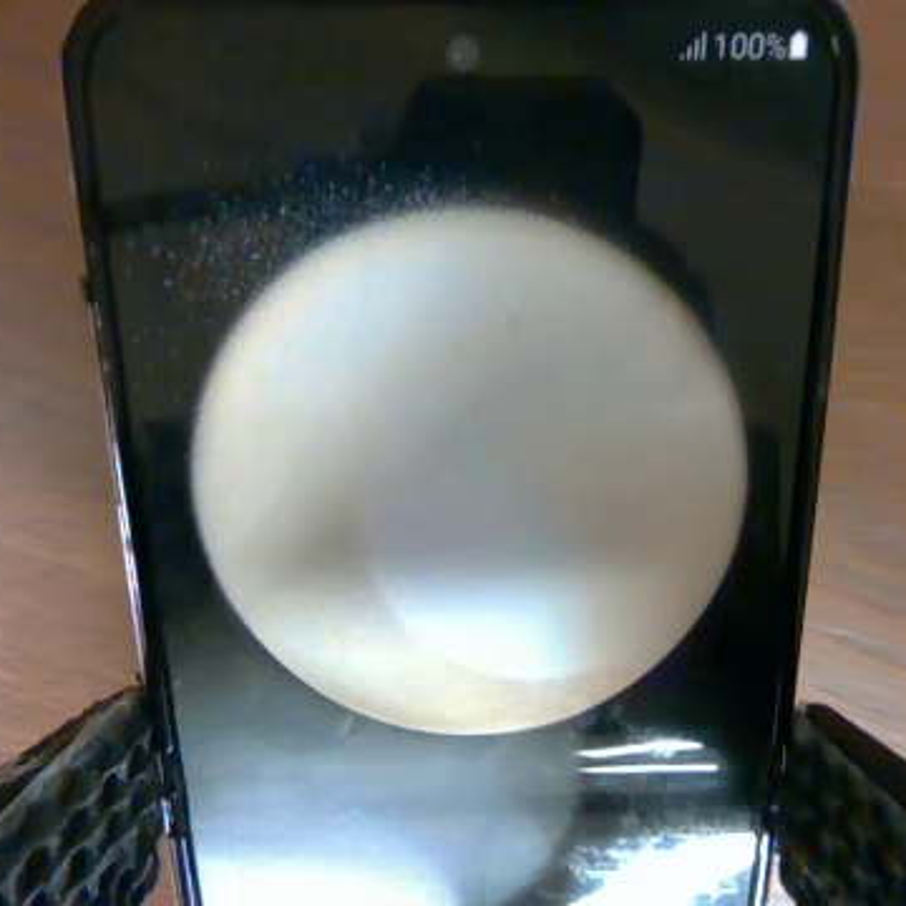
[INFO] sideways offset of the phone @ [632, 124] from fingertips: right by 1.4 cm
[INFO] the phone up/down offset (gripper frame): up by 6.7 cm
[INFO] the phone forward separation from the jaw tips along the approach axis: 1.0 cm
